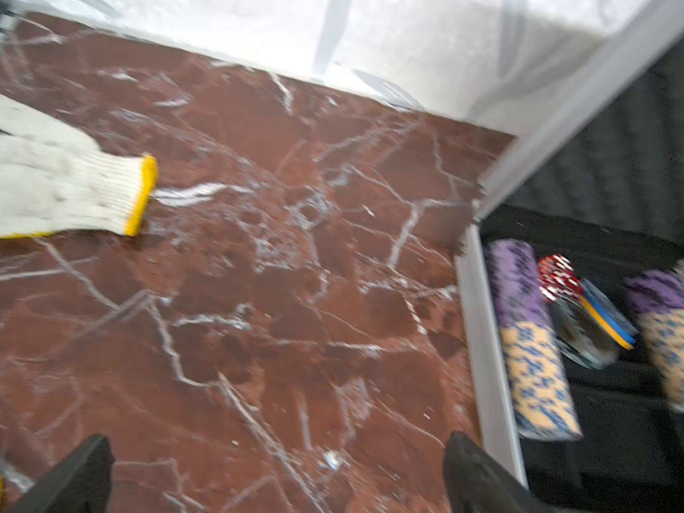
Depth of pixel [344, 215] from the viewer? 34.5 cm.
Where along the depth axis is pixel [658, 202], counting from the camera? 34.8 cm.
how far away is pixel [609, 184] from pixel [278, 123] 28.6 cm.
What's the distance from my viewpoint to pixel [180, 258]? 27.2 cm.
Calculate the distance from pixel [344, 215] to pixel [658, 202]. 25.1 cm.
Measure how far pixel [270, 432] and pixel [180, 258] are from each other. 13.8 cm.
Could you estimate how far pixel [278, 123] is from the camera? 37.4 cm.
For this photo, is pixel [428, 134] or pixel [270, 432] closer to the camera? Pixel [270, 432].
